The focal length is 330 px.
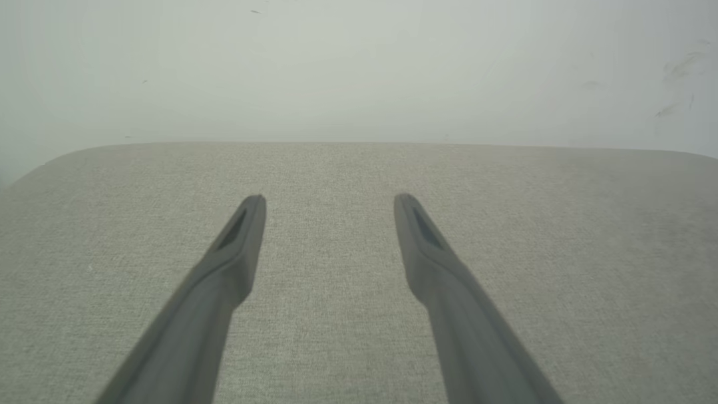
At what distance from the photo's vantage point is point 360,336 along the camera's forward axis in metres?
0.222

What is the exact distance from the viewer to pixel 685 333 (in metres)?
0.244

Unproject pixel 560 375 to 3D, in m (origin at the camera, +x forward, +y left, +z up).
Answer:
(0.215, -0.127, -0.109)

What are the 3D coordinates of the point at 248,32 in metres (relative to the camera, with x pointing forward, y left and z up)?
(0.532, 0.190, 0.291)

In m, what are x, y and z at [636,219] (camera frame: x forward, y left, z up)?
(0.350, -0.290, -0.018)

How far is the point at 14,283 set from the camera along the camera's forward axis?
23.2 cm

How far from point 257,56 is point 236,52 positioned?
0.037 meters

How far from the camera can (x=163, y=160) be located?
0.408m

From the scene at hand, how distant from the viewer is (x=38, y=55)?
0.515 m

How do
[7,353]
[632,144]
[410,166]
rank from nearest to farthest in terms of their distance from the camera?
[7,353], [410,166], [632,144]

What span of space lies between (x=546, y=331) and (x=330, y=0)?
1.761 ft

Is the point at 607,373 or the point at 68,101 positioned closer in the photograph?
the point at 607,373

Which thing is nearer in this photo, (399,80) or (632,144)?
(399,80)

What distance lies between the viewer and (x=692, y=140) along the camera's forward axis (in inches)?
29.31

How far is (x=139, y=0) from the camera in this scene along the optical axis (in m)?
0.486

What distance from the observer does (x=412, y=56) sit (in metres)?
0.581

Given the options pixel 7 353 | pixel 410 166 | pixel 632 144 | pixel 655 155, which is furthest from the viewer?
pixel 632 144

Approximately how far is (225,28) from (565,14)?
1.958ft

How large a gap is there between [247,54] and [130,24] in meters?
0.200

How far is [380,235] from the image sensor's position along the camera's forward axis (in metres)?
0.301

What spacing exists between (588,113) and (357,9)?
1.715 ft

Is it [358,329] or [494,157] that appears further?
[494,157]

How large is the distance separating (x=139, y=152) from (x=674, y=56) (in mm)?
970
